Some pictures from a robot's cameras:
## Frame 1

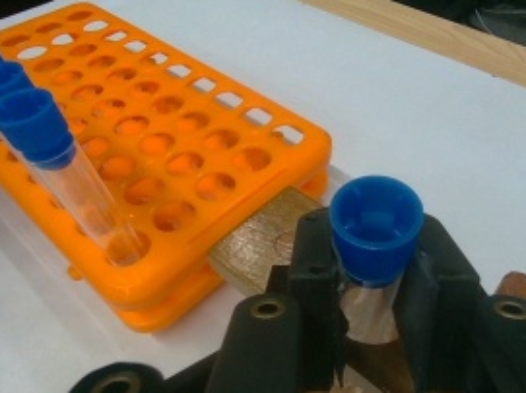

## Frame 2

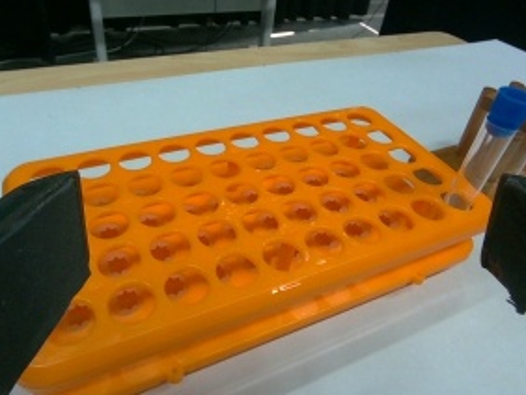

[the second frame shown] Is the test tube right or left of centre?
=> Right.
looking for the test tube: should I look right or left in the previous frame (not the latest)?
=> Left.
